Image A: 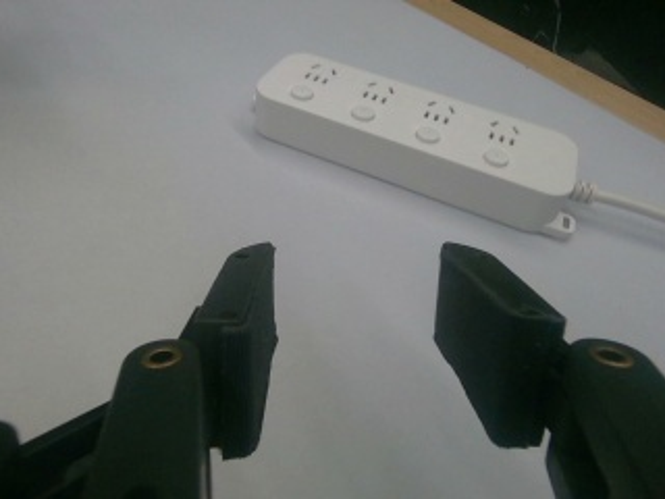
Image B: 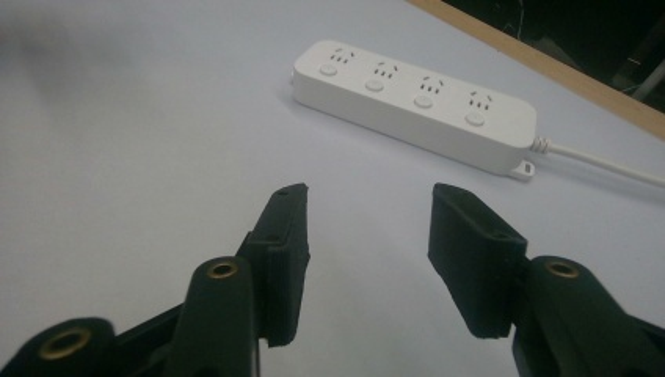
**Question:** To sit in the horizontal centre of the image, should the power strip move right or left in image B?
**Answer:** Left.

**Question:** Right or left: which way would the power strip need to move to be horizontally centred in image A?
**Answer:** Left.

